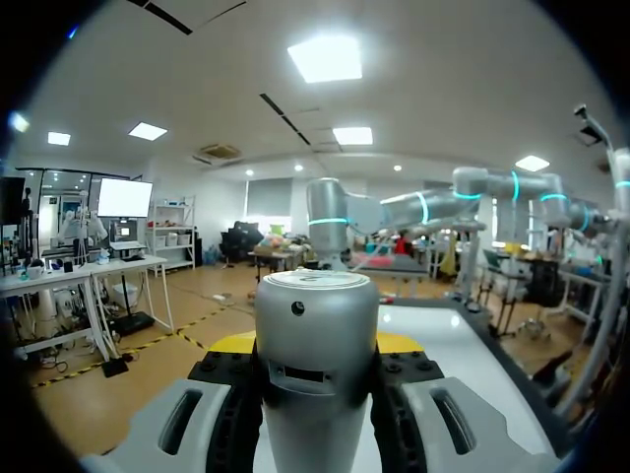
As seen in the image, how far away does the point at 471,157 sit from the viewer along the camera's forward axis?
3027 millimetres

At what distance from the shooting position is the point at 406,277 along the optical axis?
5.258 feet

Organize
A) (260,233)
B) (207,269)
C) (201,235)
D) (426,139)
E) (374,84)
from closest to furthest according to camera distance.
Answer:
(374,84)
(426,139)
(207,269)
(201,235)
(260,233)

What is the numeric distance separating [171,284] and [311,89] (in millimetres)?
3641

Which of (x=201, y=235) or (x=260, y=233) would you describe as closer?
(x=201, y=235)

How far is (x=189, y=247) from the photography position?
14.296 feet

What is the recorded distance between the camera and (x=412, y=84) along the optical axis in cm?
158.1

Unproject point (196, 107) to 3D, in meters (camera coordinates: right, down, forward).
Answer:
(-1.644, -1.810, 1.977)

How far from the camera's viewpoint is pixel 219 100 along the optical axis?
1.923 meters

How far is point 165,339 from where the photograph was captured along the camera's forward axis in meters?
1.410

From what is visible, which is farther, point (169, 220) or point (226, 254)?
point (226, 254)

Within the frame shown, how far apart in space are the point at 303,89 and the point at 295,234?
3861 mm

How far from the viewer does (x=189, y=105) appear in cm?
188.6

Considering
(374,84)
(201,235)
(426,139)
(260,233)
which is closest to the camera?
(374,84)

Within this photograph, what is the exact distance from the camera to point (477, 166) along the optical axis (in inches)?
130.97

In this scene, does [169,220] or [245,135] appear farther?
[169,220]

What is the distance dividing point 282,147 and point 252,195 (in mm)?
2260

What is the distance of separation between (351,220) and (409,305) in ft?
1.504

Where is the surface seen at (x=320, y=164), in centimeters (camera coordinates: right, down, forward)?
(1.2, -177.3, 441.4)

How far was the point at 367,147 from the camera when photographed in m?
3.584

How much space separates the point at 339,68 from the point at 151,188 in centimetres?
218.6

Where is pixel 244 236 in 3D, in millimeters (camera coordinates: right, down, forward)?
(-2080, -188, 5518)

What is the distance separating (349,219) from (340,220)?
2.06 inches
